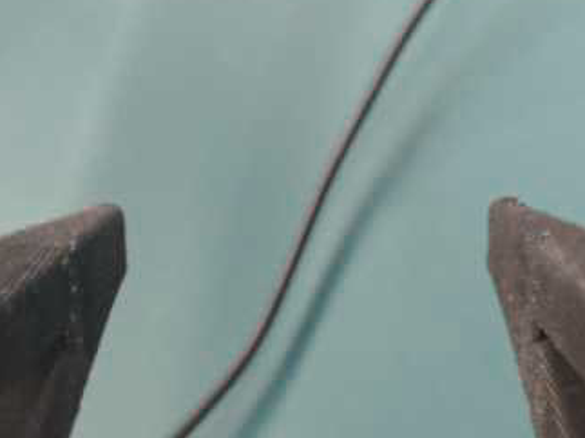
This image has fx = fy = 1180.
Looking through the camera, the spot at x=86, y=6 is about 37.9 centimeters away.
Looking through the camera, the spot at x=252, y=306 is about 30.9 centimeters away.
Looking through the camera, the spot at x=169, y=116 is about 34.8 centimeters away.
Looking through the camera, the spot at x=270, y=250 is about 31.6 centimeters away.
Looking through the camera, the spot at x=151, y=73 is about 35.8 centimeters away.
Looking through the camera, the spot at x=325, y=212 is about 31.9 centimeters away.
